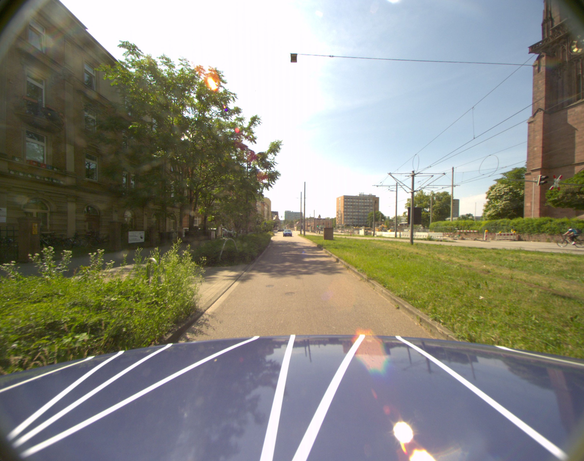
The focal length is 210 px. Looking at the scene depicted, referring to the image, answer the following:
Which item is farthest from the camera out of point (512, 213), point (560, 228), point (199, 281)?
point (512, 213)

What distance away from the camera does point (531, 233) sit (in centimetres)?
2519

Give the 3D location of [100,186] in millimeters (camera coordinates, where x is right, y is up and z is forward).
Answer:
(-15932, 3866, 16971)

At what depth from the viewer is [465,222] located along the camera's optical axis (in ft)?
115

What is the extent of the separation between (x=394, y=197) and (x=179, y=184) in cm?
3441

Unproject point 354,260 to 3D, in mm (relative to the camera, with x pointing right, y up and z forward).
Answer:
(3027, -1374, 10077)

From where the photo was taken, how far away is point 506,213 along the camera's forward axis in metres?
50.8

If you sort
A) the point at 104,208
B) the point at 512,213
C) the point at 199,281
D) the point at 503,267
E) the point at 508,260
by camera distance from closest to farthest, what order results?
1. the point at 199,281
2. the point at 503,267
3. the point at 508,260
4. the point at 104,208
5. the point at 512,213

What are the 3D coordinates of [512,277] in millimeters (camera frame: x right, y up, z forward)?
(7692, -1583, 7206)

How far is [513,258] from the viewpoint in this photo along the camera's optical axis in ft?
41.0

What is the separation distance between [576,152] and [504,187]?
65.1 feet

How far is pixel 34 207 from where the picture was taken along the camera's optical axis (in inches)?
563

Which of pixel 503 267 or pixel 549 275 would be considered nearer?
pixel 549 275

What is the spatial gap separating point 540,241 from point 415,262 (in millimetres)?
27379

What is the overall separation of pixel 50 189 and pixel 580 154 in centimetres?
6163

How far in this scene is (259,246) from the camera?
509 inches

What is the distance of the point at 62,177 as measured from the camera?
1412 cm

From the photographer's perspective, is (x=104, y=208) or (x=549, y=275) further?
(x=104, y=208)

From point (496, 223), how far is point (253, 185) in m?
34.9

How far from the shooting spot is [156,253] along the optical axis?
40.4 ft

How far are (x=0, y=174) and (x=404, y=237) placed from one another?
140ft

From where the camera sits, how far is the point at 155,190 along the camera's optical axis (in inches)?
516
